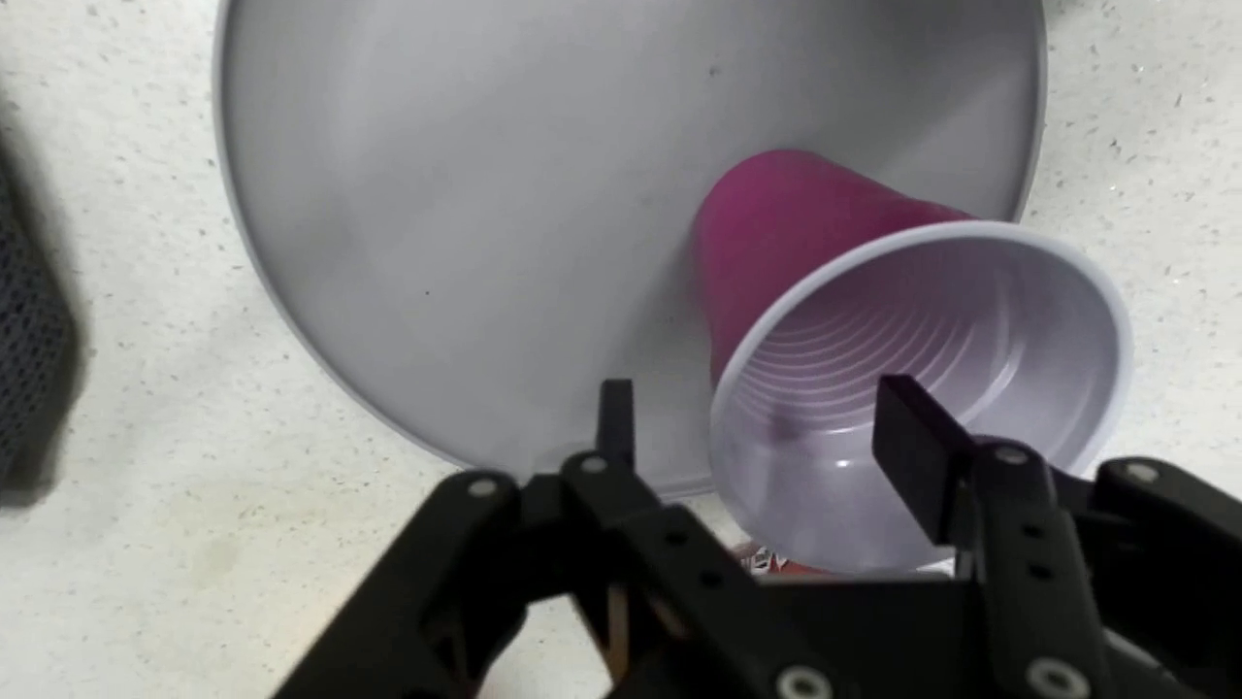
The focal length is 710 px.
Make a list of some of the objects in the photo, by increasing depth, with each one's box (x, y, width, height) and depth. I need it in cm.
- dark gray mesh object: [0, 171, 73, 313], 24.4 cm
- gray round plate: [215, 0, 829, 496], 25.1 cm

